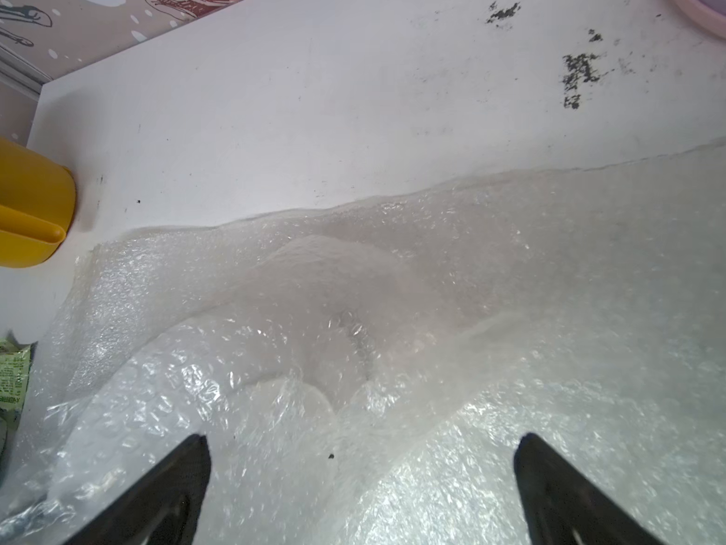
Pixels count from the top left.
* **the point at x=614, y=263/the point at x=632, y=532 farther from lens:** point at x=614, y=263
* **more remote of the point at x=36, y=16 and the point at x=517, y=111:** point at x=36, y=16
* **the point at x=262, y=64 distance from lens (cm):** 38.3
* **depth of the point at x=570, y=119 (cm):** 24.8
* **sensor-to-point at x=672, y=101 distance (cm):** 22.7
* **distance from the point at x=672, y=101 to the point at x=517, y=111 (cm):** 10.2
